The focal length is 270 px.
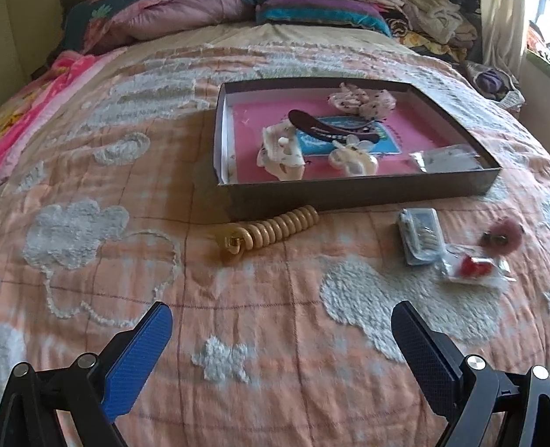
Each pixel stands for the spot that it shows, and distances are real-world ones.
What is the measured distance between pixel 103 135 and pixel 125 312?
11.34 inches

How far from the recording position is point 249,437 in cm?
12.1

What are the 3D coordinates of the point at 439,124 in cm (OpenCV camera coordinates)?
(23.3, -14.3, 31.5)

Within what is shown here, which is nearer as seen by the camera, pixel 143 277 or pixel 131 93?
pixel 143 277

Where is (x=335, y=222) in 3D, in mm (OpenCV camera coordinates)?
(49, -1, 215)

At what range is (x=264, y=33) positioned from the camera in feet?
2.545

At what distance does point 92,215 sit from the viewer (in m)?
0.222

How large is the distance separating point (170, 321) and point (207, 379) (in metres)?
0.064

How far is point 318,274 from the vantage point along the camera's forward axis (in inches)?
7.35

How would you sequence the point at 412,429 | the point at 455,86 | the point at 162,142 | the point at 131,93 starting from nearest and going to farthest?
the point at 412,429, the point at 162,142, the point at 131,93, the point at 455,86

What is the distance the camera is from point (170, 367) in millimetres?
144

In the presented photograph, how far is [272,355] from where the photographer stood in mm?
152

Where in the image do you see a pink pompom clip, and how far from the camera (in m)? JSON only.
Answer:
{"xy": [502, 233], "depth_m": 0.180}

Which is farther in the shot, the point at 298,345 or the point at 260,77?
the point at 260,77

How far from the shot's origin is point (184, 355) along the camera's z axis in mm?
149

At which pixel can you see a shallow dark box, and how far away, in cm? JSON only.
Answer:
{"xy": [351, 196], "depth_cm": 21.4}

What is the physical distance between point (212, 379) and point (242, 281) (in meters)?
0.071

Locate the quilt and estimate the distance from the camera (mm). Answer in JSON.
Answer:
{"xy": [237, 347], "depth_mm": 155}

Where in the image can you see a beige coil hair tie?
(267, 231)

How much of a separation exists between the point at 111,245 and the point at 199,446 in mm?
170

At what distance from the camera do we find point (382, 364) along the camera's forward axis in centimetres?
14.6
